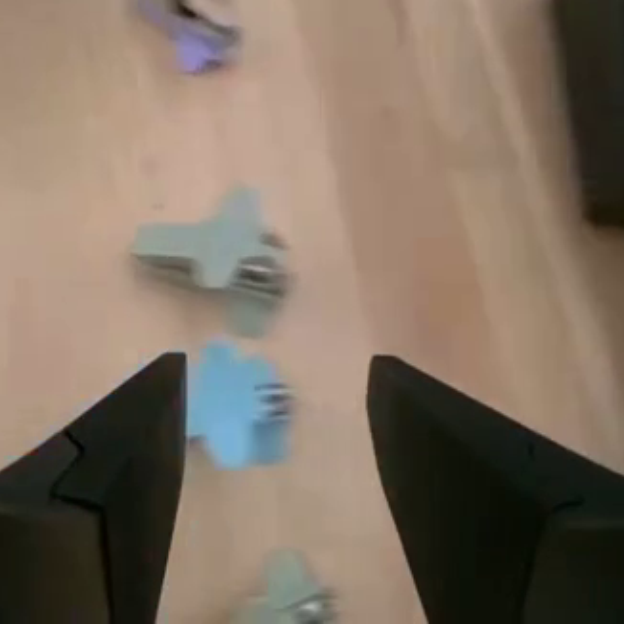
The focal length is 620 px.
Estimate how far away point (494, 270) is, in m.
0.248
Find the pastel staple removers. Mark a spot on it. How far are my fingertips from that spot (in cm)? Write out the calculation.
Where the fingertips would meet: at (285, 384), depth ≈ 10.9 cm
Pastel staple removers: at (234, 404), depth ≈ 18.0 cm
Forward = object depth - fingertip depth = 18.0 - 10.9 = 7.1 cm
Right of the fingertips ≈ -0.8 cm
Down from the fingertips ≈ 1.8 cm
Distance = √(forward² + right² + down²) = √(7.1² + (-0.8)² + 1.8²) = 7.4 cm
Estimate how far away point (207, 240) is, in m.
0.198
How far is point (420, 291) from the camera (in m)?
0.241
